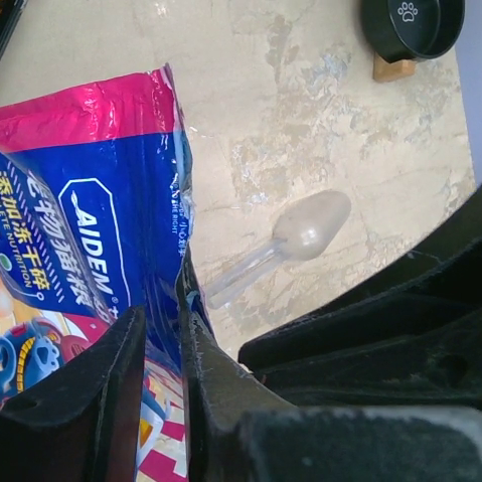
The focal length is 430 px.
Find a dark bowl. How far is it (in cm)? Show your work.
Pixel: (412, 28)
Edge pixels: (363, 31), (459, 31)
Apparent size = 459 - 363 = 96 px
True size ≈ 12.0 cm
Distance from the camera = focal length * true size / apparent size = 430 * 12.0 / 96 = 53.8 cm
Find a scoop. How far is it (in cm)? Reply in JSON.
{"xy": [308, 225], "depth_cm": 52.4}
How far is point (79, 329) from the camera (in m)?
0.240
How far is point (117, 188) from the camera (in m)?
0.149
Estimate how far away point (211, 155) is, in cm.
47.6
